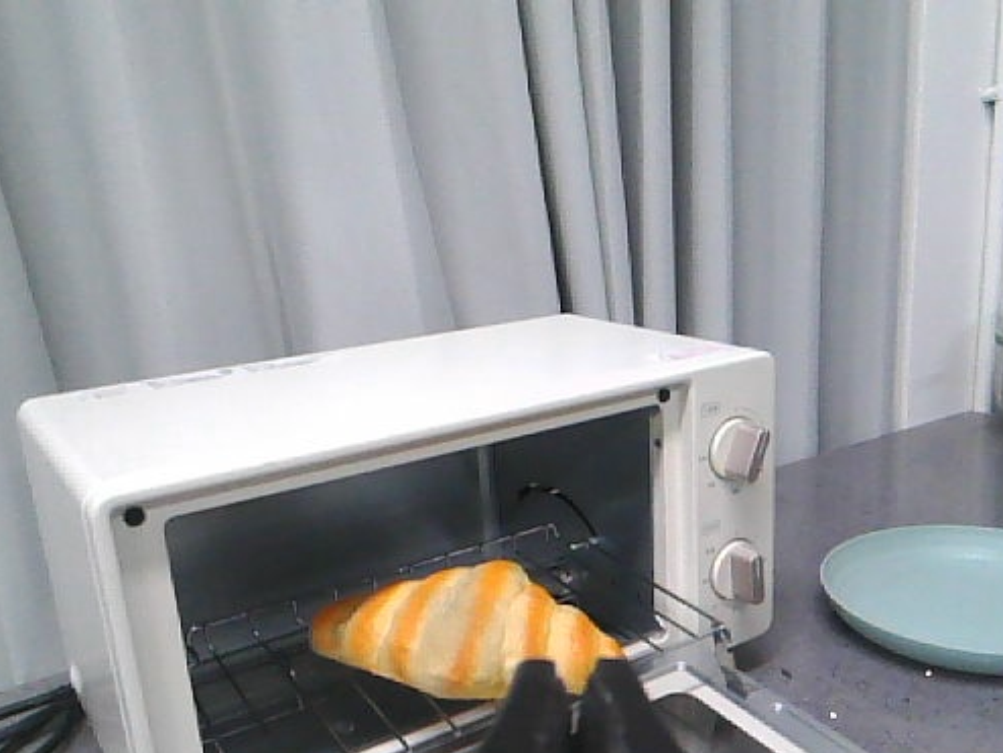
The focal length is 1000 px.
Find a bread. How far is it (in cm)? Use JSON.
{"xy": [453, 634], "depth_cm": 45.5}
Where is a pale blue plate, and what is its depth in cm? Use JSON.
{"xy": [959, 597], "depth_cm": 68.6}
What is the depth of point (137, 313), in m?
0.660
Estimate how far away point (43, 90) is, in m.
0.613
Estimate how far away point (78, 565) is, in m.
0.426
